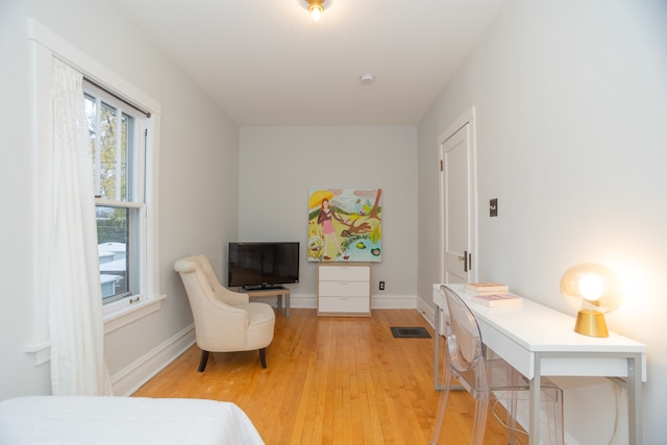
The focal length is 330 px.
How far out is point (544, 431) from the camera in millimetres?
1748

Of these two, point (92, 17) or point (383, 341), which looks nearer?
point (92, 17)

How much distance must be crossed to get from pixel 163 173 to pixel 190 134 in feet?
2.12

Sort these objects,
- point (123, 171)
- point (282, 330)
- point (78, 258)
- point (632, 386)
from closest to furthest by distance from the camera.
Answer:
point (632, 386) → point (78, 258) → point (123, 171) → point (282, 330)

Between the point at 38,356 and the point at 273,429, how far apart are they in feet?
4.02

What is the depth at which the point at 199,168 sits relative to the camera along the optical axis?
3.40m

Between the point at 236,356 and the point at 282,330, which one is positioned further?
the point at 282,330

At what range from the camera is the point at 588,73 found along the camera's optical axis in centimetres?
143

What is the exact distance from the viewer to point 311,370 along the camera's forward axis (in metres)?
2.69

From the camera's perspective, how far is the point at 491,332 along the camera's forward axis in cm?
146

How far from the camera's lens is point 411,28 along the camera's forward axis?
2355 mm

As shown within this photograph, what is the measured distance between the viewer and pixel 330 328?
380cm

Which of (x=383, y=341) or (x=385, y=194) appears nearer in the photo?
(x=383, y=341)

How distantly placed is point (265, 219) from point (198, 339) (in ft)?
7.56

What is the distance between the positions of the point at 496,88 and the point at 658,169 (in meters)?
1.34

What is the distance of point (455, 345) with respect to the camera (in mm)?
1696

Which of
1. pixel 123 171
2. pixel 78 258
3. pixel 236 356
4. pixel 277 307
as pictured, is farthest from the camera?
pixel 277 307

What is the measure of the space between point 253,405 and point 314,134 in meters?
3.55

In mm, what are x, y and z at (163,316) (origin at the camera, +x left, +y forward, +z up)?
(1396, 2734, -768)

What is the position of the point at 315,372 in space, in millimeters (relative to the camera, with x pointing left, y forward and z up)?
(145, 2646, -1190)

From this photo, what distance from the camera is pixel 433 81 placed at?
3227 millimetres

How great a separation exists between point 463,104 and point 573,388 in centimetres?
220

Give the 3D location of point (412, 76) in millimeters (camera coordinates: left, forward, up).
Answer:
(-738, 3133, 1369)
